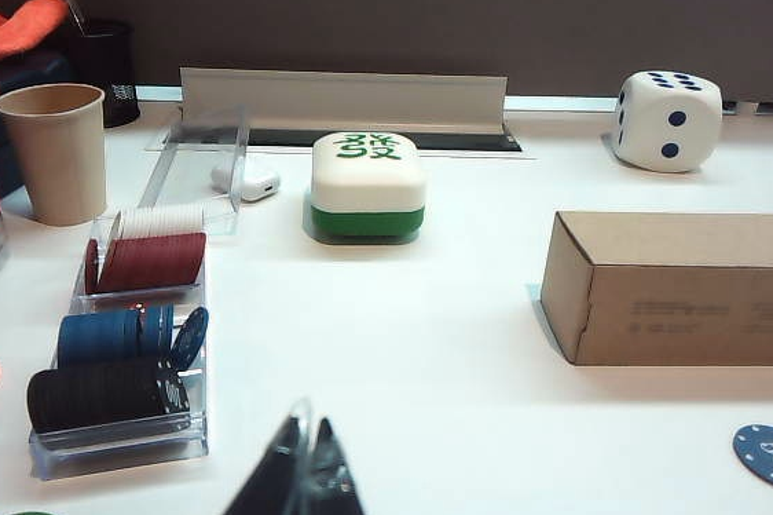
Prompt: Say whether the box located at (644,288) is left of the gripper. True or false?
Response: false

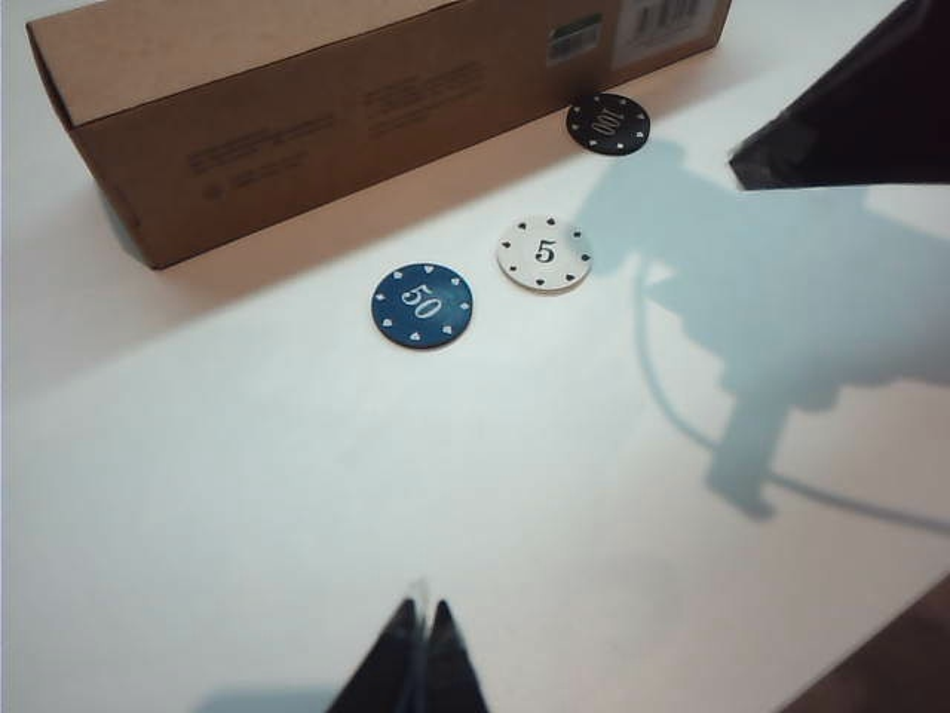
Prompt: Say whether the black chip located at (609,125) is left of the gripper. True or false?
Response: false

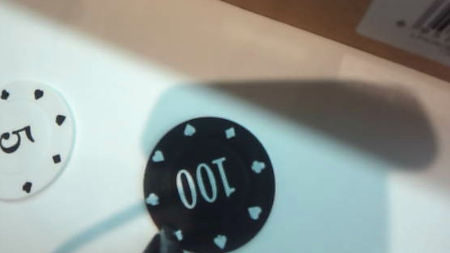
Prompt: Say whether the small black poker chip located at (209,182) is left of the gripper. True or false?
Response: false

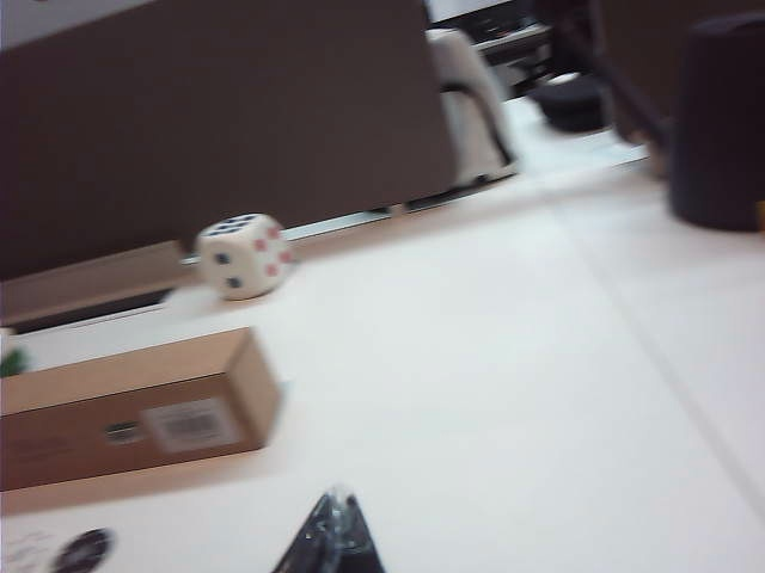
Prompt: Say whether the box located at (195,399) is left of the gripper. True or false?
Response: true

